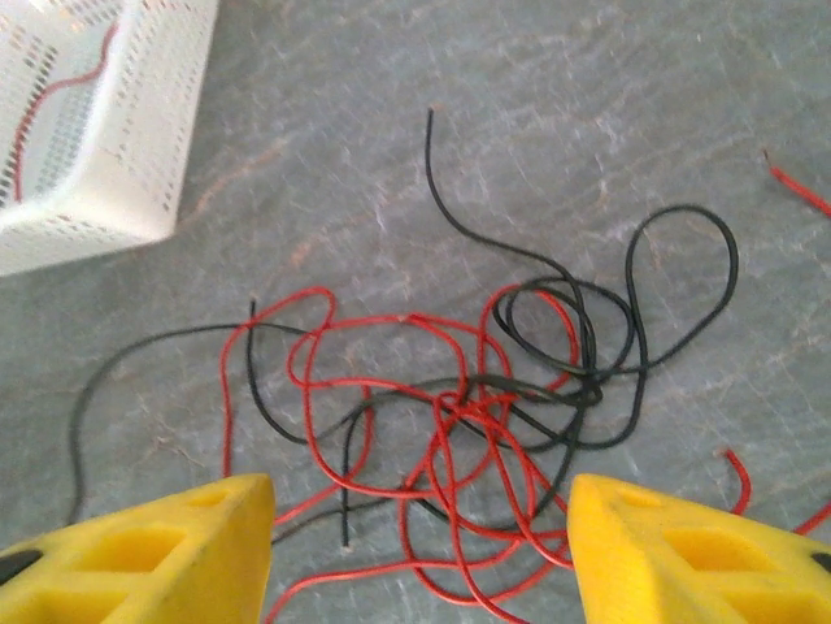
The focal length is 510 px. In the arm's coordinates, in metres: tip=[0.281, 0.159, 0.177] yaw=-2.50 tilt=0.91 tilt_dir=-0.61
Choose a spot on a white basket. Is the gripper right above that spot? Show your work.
White basket: at (108, 139)
Spot straight below the gripper: (552, 511)
Error right in the picture ≈ -0.224 m
Error up in the picture ≈ 0.206 m
Picture right, in the arm's axes = (cos(yaw), sin(yaw)) = (cos(-2.50), sin(-2.50)) = (-0.801, -0.598)
Picture up, in the arm's axes = (-sin(yaw), cos(yaw)) = (0.598, -0.801)
Move = error right × picture right + error up × picture up = -0.224 × (-0.801, -0.598) + 0.206 × (0.598, -0.801) = (0.303, -0.031) m
Goal = tip + move = (0.281, 0.159) + (0.303, -0.031) = (0.584, 0.128) m
Distance to move = √(0.303² + (-0.031)²) = 0.305 m
Lined up (within 0.02 m)? 0.305 ≥ 0.02, so no
